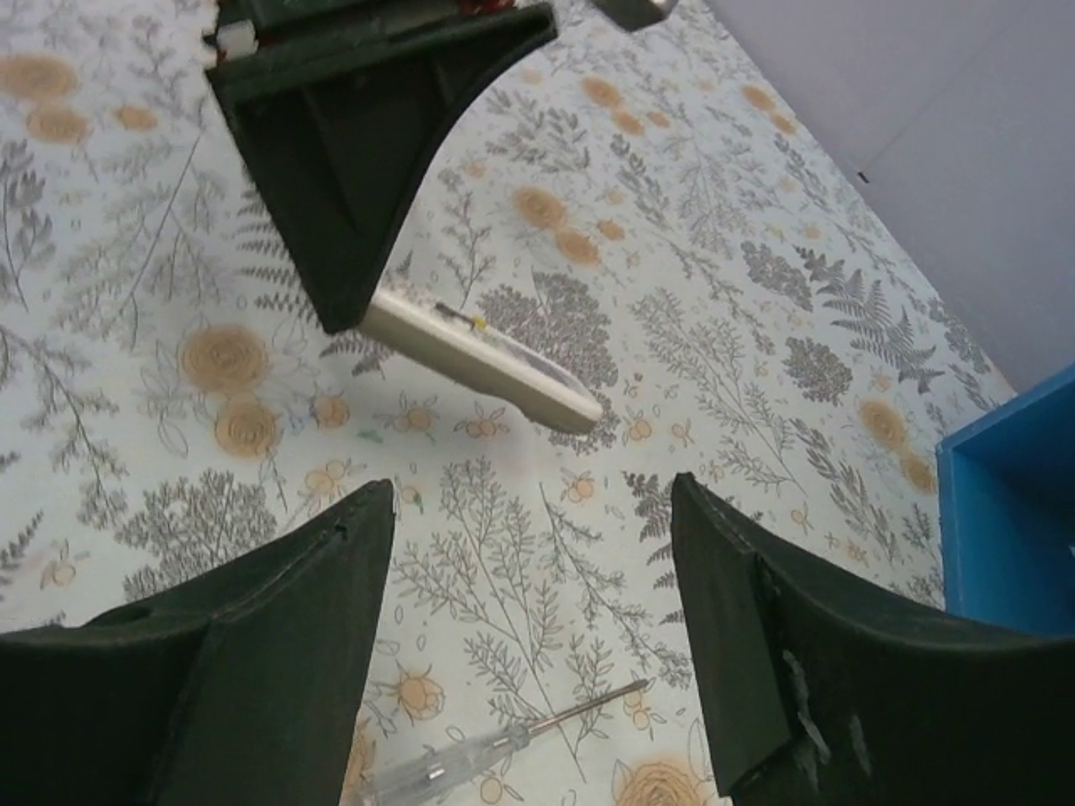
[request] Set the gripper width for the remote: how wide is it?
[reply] It measures about 0.025 metres.
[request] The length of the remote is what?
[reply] close to 0.102 metres
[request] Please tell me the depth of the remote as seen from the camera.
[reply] Estimated at 0.250 metres.
